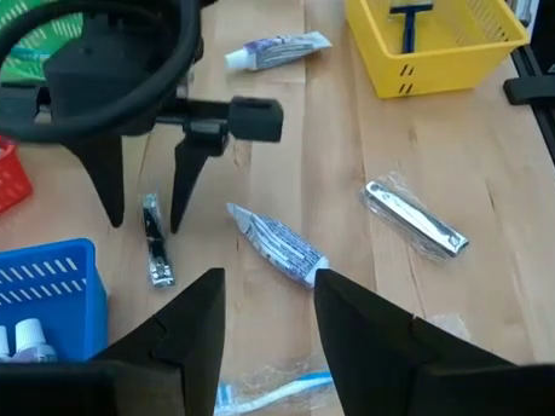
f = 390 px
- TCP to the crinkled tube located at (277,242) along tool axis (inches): 5.9
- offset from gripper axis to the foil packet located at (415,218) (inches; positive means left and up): [-4.7, -1.5]
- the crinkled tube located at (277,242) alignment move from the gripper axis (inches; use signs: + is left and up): [-0.7, -1.9]
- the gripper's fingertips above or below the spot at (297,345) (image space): above
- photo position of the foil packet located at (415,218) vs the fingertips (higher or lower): higher
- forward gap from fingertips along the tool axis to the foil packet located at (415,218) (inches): 6.7
